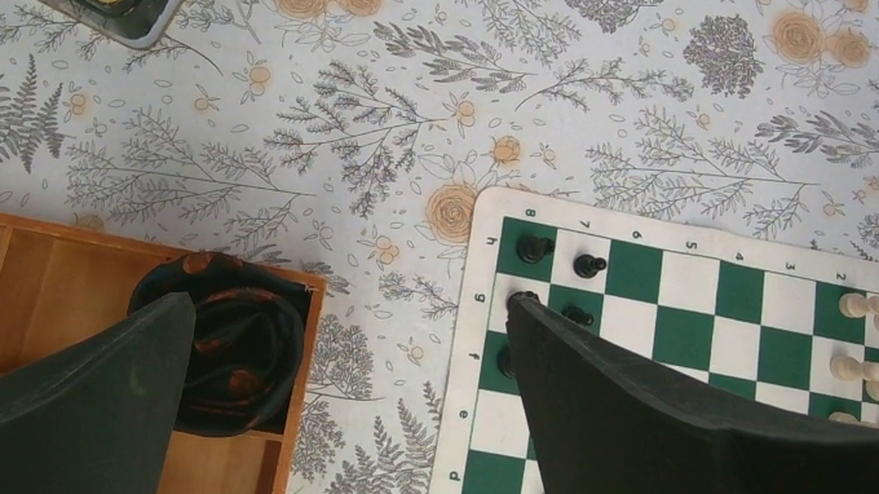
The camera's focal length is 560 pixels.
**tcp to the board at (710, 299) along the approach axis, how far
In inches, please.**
About 4.8 in along the axis.

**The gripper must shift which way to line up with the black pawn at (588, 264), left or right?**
Easy: right.

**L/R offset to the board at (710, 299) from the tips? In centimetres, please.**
It comes to 23.4 cm right.

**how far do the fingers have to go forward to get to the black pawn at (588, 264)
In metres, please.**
Roughly 0.131 m ahead of the tips.

